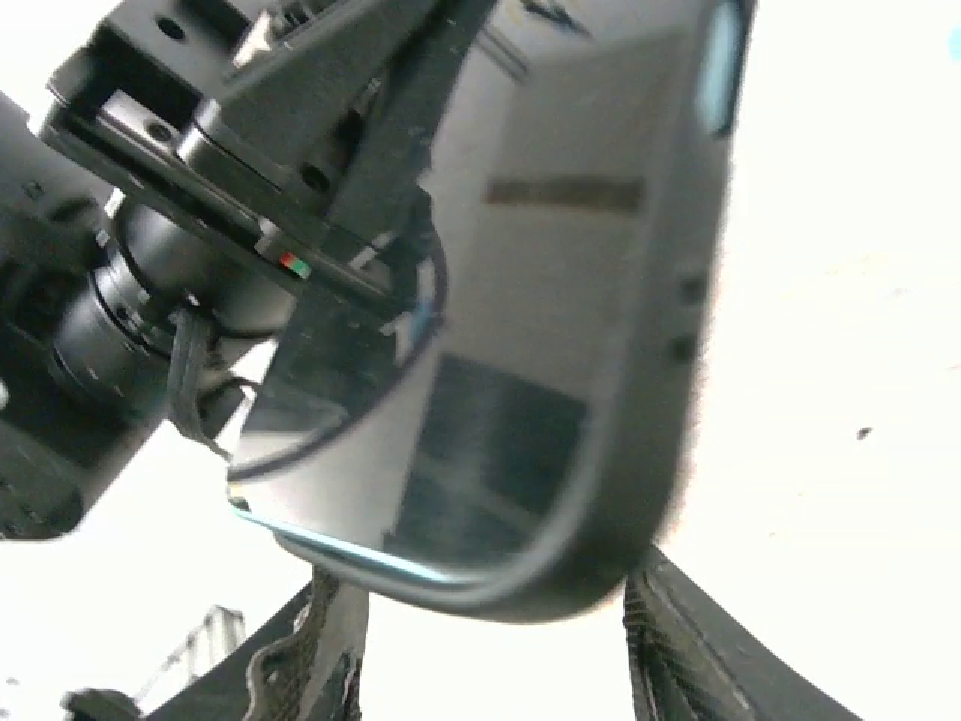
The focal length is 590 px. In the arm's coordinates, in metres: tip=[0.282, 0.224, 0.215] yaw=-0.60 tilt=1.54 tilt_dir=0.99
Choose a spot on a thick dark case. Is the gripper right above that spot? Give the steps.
Thick dark case: at (659, 316)
Spot straight below the gripper: below the image
Error right in the image ~ 0.046 m
Error up in the image ~ -0.023 m, ignoring height (the point only appears above the landing spot because of the viewpoint)
Image right, in the arm's axes = (cos(yaw), sin(yaw)) = (cos(-0.60), sin(-0.60)) = (0.825, -0.565)
Image up, in the arm's axes = (-sin(yaw), cos(yaw)) = (0.565, 0.825)
Move = error right * image right + error up * image up = 0.046 * (0.825, -0.565) + (-0.023) * (0.565, 0.825) = (0.025, -0.045) m
Target = tip + move = (0.282, 0.224) + (0.025, -0.045) = (0.307, 0.179) m
Distance to move = sqrt(0.025**2 + (-0.045)**2) = 0.051 m
Lined up (within 0.02 m)? 0.051 >= 0.02, so no
